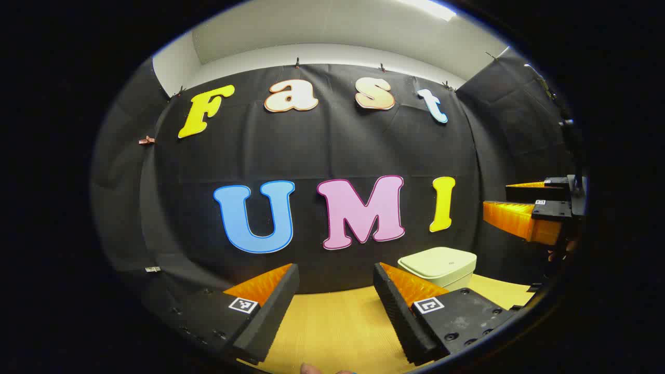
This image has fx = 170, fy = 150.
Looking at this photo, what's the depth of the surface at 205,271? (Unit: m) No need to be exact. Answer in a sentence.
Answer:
Measured from the camera, the surface at 205,271 is 0.53 metres away.
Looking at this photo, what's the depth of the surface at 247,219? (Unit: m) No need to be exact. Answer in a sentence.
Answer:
Measured from the camera, the surface at 247,219 is 0.56 metres away.
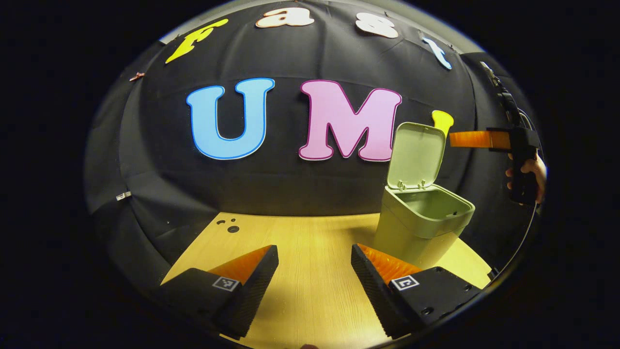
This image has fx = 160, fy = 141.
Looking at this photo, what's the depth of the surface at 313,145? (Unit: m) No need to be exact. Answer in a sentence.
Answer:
Measured from the camera, the surface at 313,145 is 0.48 metres away.
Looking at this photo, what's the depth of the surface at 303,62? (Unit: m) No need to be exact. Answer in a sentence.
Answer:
Measured from the camera, the surface at 303,62 is 0.35 metres away.
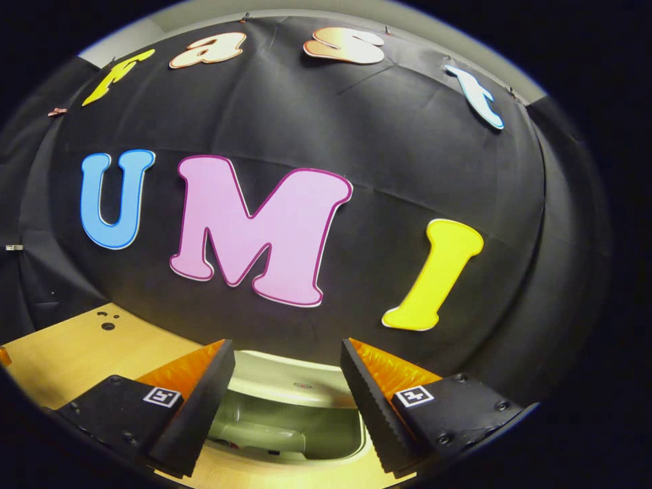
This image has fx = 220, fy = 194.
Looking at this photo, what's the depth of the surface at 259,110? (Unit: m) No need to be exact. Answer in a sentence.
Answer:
Measured from the camera, the surface at 259,110 is 0.34 metres away.
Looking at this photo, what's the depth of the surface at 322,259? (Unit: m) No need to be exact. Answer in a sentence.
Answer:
Measured from the camera, the surface at 322,259 is 0.41 metres away.
